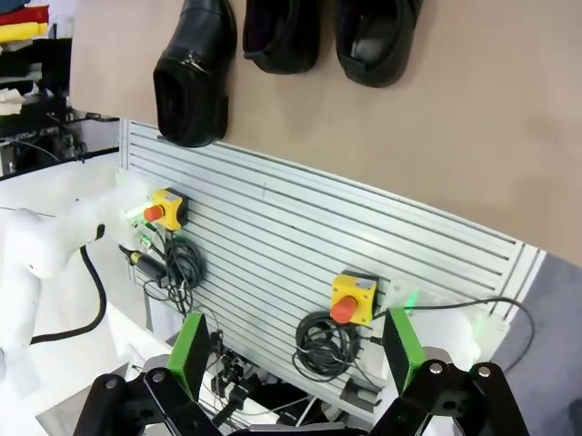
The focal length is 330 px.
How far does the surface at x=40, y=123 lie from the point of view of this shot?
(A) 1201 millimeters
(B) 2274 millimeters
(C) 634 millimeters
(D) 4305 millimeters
B

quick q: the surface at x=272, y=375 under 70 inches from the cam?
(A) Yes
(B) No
A

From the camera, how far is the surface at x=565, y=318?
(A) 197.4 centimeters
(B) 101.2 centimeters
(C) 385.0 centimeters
B

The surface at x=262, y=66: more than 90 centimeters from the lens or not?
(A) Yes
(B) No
B

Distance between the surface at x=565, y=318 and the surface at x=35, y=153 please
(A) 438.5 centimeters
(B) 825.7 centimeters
A

